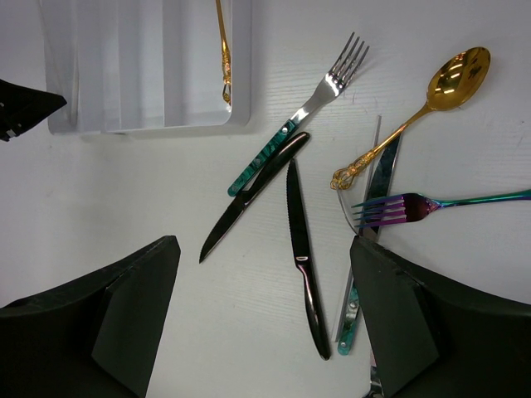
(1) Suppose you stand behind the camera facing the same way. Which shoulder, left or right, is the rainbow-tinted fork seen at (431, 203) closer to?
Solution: Right.
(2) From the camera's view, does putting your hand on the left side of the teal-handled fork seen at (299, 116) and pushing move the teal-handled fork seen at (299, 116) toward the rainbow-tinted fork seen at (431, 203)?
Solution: Yes.
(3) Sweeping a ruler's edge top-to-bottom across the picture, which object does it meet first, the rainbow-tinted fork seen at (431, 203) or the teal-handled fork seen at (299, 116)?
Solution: The teal-handled fork.
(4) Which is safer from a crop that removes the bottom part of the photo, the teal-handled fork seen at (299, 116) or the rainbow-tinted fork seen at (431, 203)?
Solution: The teal-handled fork.
